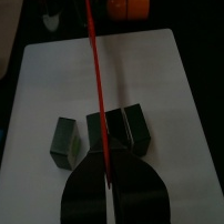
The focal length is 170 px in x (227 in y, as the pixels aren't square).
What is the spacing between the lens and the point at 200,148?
0.713ft

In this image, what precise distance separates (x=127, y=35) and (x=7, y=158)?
0.754 feet

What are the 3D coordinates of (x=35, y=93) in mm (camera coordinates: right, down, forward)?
(-115, -21, 254)

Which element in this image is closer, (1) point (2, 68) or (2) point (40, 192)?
(2) point (40, 192)

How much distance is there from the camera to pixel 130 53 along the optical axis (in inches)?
11.00

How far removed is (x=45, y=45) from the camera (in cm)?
29.1

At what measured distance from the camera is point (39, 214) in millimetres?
188

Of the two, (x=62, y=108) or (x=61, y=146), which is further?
(x=62, y=108)

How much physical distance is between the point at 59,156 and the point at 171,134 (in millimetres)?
139

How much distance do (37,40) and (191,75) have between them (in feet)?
0.837

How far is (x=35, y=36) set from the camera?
30.3 cm

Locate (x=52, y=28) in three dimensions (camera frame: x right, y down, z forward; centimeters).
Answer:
(-10.5, -11.1, 30.3)

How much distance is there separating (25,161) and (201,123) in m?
0.230

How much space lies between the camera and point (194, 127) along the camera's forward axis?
228 mm

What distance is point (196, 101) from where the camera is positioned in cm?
24.4

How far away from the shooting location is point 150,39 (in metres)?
0.291

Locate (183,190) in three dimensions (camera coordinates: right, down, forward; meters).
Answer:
(0.080, 0.066, 0.198)

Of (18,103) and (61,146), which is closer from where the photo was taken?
(61,146)

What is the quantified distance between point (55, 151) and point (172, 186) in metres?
0.134

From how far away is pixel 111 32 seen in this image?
0.987ft

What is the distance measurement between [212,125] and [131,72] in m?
0.121
